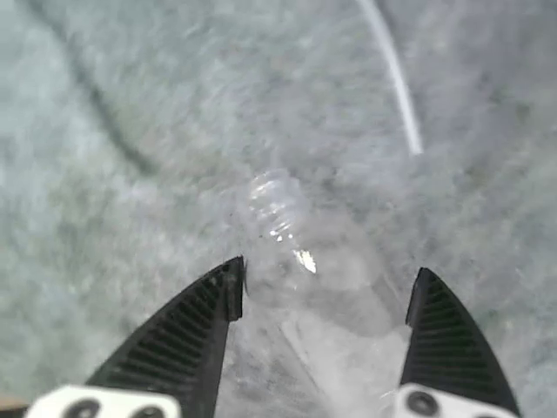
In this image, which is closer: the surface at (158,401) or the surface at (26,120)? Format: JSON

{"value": "surface at (158,401)"}

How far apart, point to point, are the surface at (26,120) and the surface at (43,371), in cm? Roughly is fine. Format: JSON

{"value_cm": 10}

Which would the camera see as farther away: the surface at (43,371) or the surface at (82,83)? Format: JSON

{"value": "surface at (43,371)"}

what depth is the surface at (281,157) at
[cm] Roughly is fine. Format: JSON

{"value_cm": 13}

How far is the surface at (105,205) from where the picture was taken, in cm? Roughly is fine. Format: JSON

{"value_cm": 13}

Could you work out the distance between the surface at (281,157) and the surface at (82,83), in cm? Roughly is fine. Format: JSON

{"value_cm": 6}

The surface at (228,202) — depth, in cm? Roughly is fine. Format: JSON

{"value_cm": 14}

